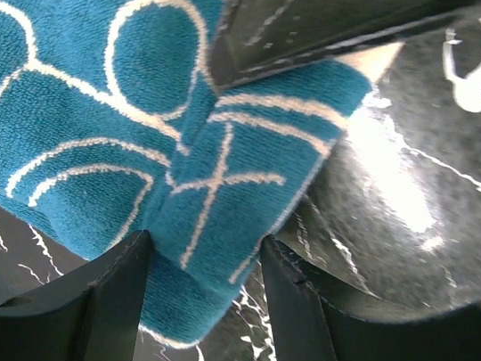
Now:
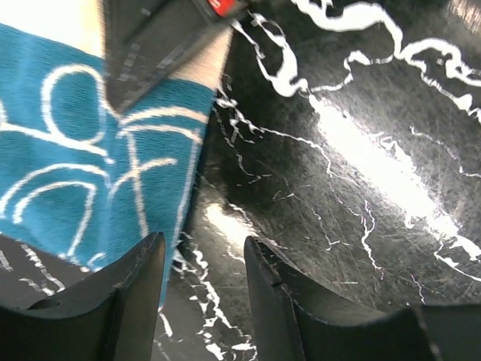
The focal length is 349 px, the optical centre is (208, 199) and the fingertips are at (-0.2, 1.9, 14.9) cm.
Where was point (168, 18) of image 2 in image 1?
out of view
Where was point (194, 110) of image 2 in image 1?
[341, 112]
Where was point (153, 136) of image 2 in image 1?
[264, 139]
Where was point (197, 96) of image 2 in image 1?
[352, 92]
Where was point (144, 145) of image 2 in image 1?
[245, 149]
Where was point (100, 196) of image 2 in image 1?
[154, 192]
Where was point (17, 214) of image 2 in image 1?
[33, 197]
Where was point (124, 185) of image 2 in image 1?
[192, 193]
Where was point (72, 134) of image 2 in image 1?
[139, 100]
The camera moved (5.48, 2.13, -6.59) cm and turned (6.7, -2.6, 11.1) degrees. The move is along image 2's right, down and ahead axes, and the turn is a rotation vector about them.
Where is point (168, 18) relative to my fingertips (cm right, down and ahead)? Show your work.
Same point in image 1: out of view, so can't triangulate
Depth by eye: about 15.6 cm
Right of the camera = (x - centre x) * depth / focal length = (168 - 208) * 15.6 / 349 = -1.8 cm
Down from the camera = (y - centre y) * depth / focal length = (18 - 199) * 15.6 / 349 = -8.1 cm
Offset = (right, down, depth) - fingertips = (-1.8, -8.1, 15.6) - (-0.2, 1.9, 14.9) = (-1.6, -10.0, 0.7) cm
Between the fingers? no
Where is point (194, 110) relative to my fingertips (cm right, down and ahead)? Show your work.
Same point in image 1: (341, 112)
Lens distortion: small
Without the rotation = (341, 112) rotated by (-6.7, 2.6, -11.1) degrees = (340, 128)
Parallax in x = 340 - 194 = 146 px
Pixels from centre = 340 - 208 = 132 px
Depth = (focal length * move right - pixels from centre * move ahead) / parallax = (349 * 5.48 - 132 * (-6.59)) / 146 = (1912.52 - (-869.88)) / 146 = 2782.4 / 146 = 19.1 cm
Right of the camera = (x - centre x) * depth / focal length = (194 - 208) * 19.1 / 349 = -0.8 cm
Down from the camera = (y - centre y) * depth / focal length = (110 - 199) * 19.1 / 349 = -4.9 cm
Offset = (right, down, depth) - fingertips = (-0.8, -4.9, 19.1) - (-0.2, 1.9, 14.9) = (-0.6, -6.8, 4.2) cm
Between the fingers? no
